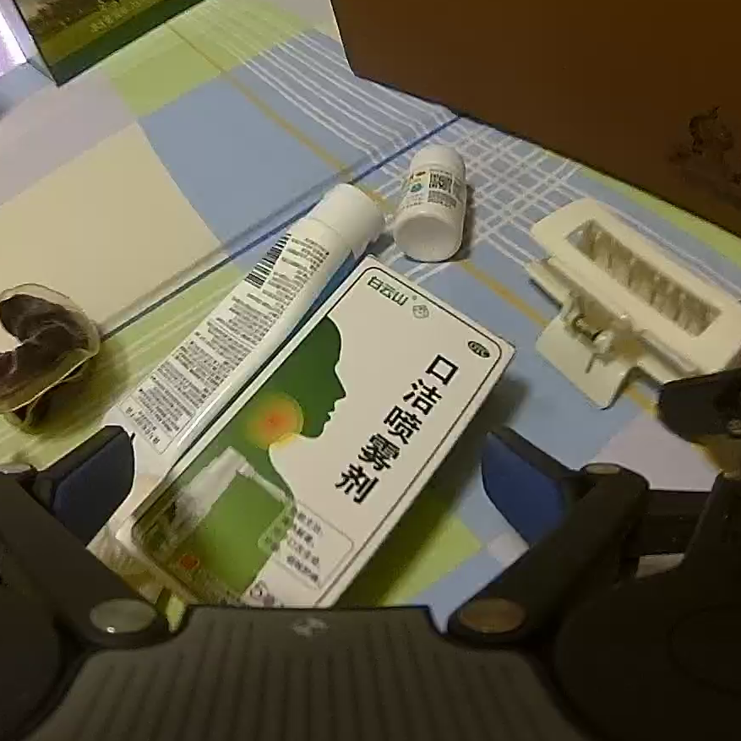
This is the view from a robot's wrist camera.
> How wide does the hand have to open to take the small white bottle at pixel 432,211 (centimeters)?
The breadth of the small white bottle at pixel 432,211 is about 2.6 centimeters.
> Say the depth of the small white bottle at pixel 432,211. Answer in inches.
From the viewpoint of this photo, the small white bottle at pixel 432,211 is 9.2 inches away.
